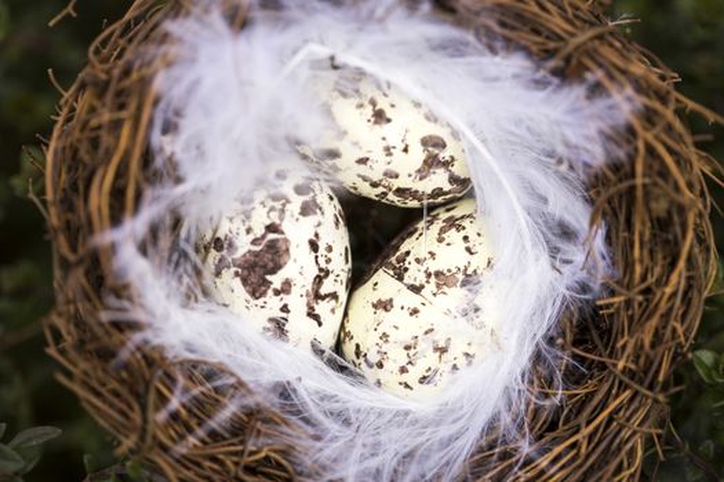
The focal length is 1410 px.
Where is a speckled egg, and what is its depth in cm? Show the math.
Pixel: (425, 306)
Opposite edges: (382, 387), (475, 203)
Size in the image = sqrt((475 - 382)^2 + (387 - 203)^2) = 206 px
Physical size ≈ 3.2 cm
Depth = focal length * physical size / size in the image = 1410 * 3.2 / 206 = 21.9 cm
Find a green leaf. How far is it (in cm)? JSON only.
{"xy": [35, 437], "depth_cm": 21.2}
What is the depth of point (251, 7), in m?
0.205
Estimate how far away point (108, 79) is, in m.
0.206
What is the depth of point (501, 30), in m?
0.207
